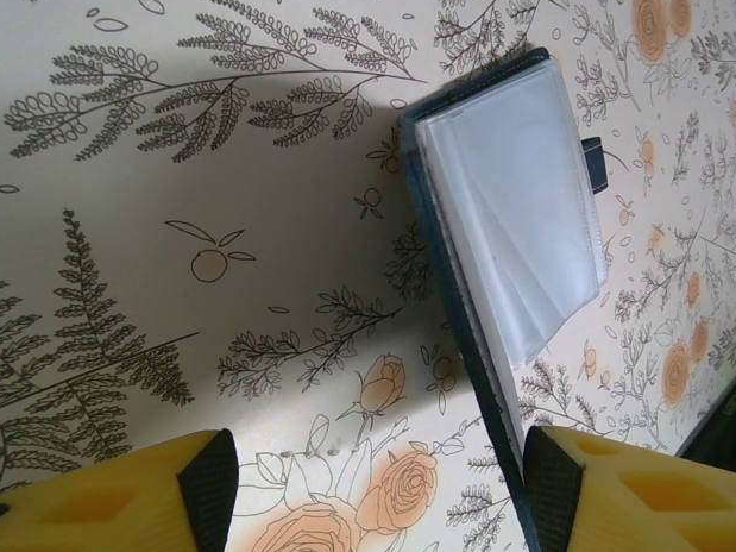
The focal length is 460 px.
**Find the card holder. Give the pixel, then the depth in m.**
(511, 231), 0.16 m

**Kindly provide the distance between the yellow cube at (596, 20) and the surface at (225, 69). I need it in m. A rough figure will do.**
not found

